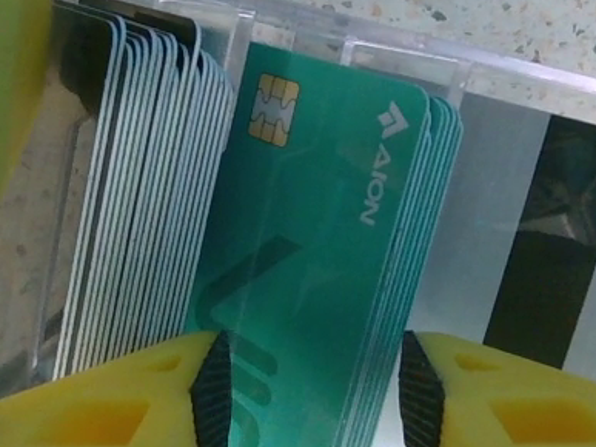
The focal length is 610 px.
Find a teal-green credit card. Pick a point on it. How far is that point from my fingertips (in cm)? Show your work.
Where the fingertips would meet: at (316, 361), depth ≈ 9.3 cm
Teal-green credit card: at (316, 168), depth ≈ 9.3 cm
Ahead = object depth − fingertip depth = 9.3 − 9.3 = 0.0 cm
Right of the fingertips ≈ 0.0 cm
Down from the fingertips ≈ -3.0 cm
Total distance = √(ahead² + right² + down²) = √(0.0² + 0.0² + (-3.0)²) = 3.0 cm
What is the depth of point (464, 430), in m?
0.062
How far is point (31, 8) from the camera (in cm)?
6.4
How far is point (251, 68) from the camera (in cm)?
9.8
